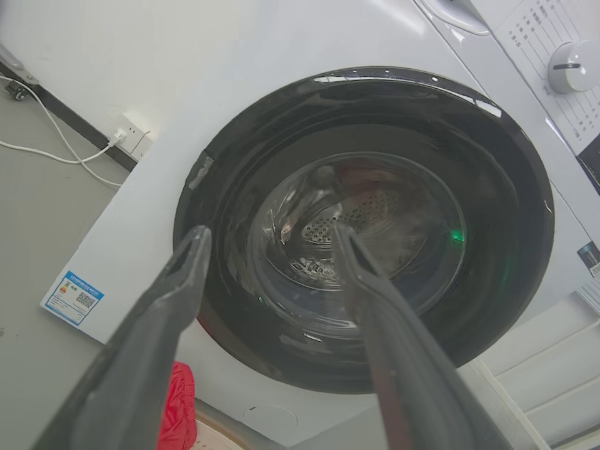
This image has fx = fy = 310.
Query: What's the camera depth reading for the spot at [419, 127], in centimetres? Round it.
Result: 36 centimeters.
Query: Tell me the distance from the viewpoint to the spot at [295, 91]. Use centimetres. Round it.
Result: 34 centimeters.
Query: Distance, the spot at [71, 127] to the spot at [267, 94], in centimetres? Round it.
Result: 96 centimeters.
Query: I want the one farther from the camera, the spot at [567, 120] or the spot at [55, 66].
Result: The spot at [55, 66].
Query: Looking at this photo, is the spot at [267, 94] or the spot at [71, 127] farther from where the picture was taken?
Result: The spot at [71, 127].
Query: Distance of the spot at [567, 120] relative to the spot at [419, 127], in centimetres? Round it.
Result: 20 centimeters.
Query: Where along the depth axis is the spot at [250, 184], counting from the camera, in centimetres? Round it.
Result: 40 centimeters.
